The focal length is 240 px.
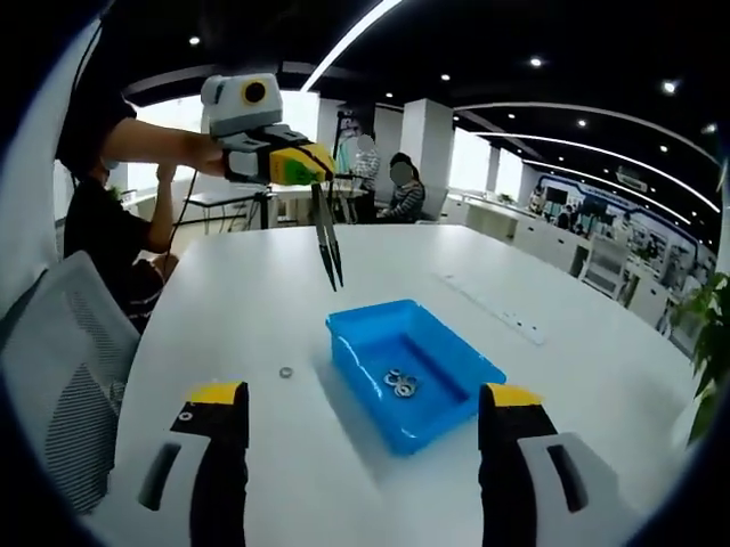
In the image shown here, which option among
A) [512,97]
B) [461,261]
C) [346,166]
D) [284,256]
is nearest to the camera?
[284,256]

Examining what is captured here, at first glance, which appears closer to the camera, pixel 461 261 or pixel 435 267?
pixel 435 267

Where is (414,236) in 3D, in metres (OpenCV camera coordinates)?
(0.173, -0.150, 0.839)

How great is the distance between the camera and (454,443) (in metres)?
0.174

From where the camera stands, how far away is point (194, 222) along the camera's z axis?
139.19 inches

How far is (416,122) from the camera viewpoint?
3.688 m

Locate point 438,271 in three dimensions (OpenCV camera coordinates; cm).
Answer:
(17.0, -1.6, 54.9)

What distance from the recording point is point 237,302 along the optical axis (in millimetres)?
352

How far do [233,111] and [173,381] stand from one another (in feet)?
0.961

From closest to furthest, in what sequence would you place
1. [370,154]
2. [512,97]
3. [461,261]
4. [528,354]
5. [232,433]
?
1. [232,433]
2. [528,354]
3. [461,261]
4. [370,154]
5. [512,97]

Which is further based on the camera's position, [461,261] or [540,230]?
[540,230]

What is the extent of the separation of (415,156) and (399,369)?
4413 millimetres

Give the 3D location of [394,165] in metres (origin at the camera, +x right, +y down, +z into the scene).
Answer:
(0.265, -1.067, 2.094)

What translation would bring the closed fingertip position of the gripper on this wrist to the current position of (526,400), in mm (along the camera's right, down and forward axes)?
(67, -8, -46)

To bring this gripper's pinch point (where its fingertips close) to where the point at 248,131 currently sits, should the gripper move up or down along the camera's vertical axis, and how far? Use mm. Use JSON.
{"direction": "up", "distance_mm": 213}

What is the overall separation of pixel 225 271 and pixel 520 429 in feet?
1.726

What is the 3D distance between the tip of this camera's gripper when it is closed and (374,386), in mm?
67

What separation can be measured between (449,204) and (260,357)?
11.243 feet

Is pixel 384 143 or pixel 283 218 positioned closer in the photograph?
pixel 283 218

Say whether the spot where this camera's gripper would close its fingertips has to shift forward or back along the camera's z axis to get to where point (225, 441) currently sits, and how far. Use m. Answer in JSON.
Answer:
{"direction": "back", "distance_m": 0.066}

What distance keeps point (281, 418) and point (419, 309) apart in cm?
20.7

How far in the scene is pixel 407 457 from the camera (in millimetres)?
164

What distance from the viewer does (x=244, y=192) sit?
784mm

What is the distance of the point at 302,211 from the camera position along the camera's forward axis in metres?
2.971

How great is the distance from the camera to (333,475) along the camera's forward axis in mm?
143

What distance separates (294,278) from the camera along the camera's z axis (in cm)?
45.0

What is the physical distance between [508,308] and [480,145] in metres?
6.025
